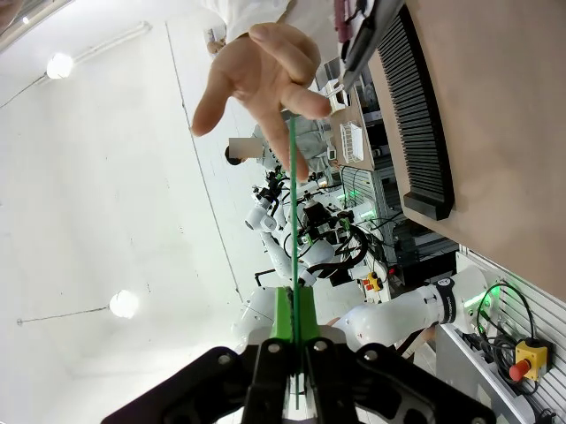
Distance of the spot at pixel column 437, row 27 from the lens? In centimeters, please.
The spot at pixel column 437, row 27 sits about 44.3 cm away.
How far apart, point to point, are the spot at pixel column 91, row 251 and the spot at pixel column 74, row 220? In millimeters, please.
Approximately 615 mm.
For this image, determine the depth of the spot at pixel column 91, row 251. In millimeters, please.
Around 4794 mm.
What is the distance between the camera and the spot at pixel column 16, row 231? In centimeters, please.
431.9 cm.
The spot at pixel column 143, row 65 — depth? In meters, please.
Maybe 4.225 m.
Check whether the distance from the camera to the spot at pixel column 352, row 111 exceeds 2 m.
No
